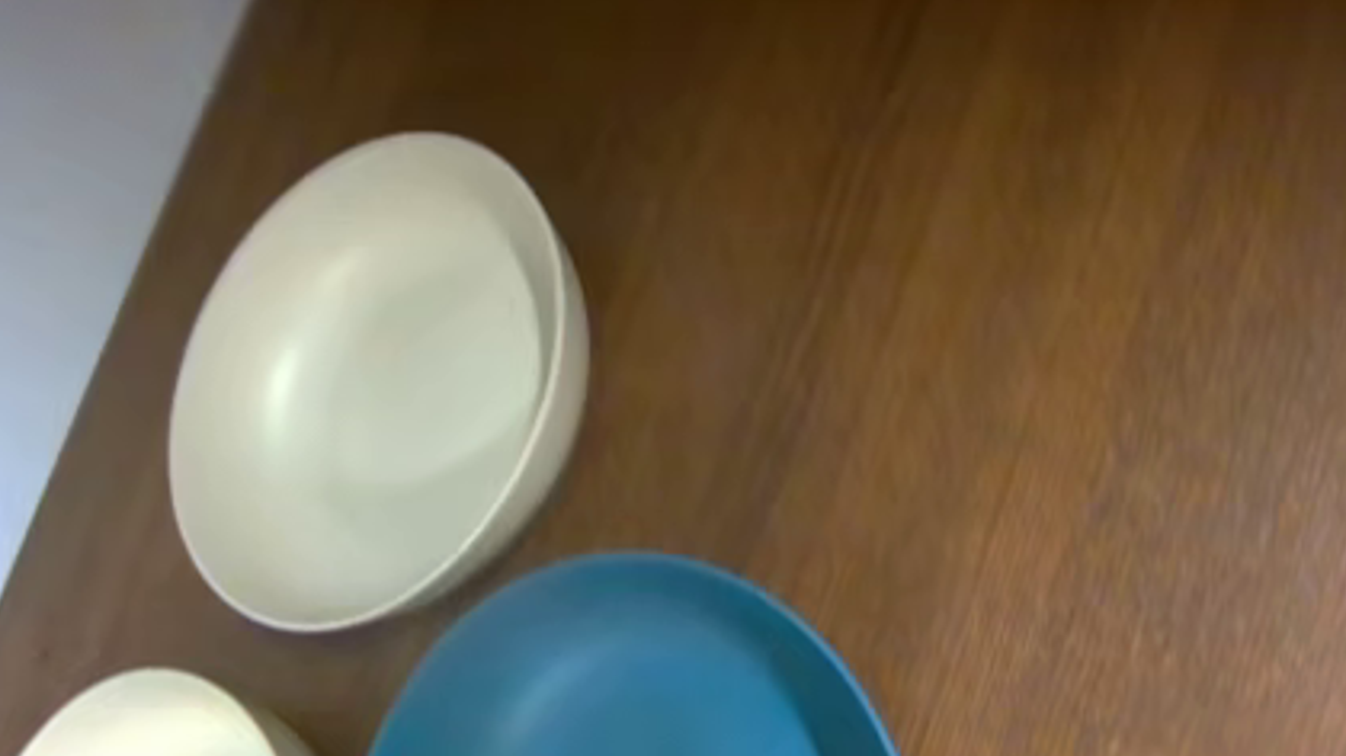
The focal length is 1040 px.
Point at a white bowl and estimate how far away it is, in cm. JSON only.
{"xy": [386, 363], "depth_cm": 46.4}
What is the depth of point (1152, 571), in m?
0.308
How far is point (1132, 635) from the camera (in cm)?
30.6
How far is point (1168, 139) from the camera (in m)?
0.339
